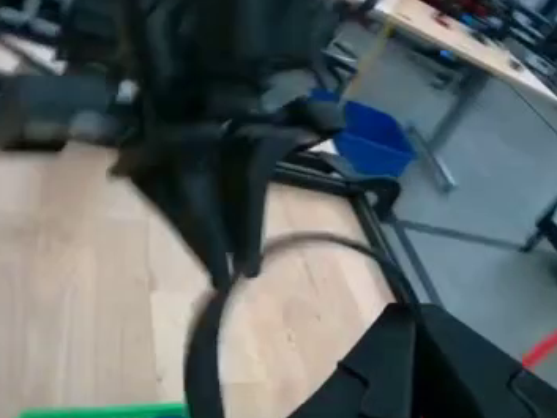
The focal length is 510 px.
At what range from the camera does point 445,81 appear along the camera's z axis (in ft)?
13.80

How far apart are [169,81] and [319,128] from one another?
0.307 feet

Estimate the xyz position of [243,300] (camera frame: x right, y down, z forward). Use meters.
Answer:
(-0.033, 0.094, 0.528)

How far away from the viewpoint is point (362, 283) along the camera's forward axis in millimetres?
628

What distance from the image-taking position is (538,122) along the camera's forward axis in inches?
196.94

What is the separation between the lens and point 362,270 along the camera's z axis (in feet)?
2.12

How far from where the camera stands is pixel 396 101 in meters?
3.48

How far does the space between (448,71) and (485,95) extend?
0.64 meters

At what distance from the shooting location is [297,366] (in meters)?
0.49

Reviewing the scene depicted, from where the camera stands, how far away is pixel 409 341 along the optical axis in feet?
0.27

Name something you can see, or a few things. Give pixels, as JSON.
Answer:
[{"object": "black band", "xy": [204, 360]}]

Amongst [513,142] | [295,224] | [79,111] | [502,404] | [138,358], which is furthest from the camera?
[513,142]

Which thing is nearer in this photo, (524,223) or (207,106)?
(207,106)

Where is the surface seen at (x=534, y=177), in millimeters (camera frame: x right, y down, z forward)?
(2034, -258, 3813)

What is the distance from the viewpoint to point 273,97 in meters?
0.29

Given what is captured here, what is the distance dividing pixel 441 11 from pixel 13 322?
9.450ft

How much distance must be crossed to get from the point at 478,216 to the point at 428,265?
808mm

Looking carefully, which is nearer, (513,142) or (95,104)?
(95,104)
